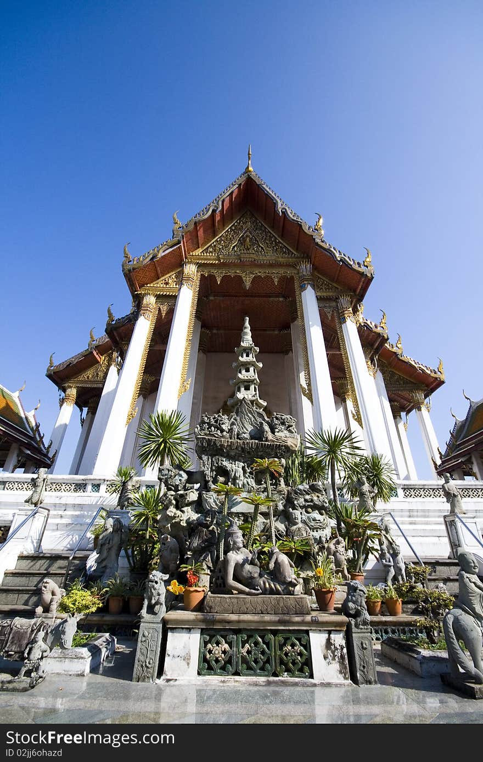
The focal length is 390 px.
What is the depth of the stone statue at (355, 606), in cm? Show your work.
Endpoints: (351, 580), (357, 627)
Actual size ≈ 38.8 cm
Size in the image = √((357 − 351)² + (627 − 580)²) = 47 px
Depth = focal length × actual size / size in the image = 390 × 38.8 / 47 = 322.0 cm
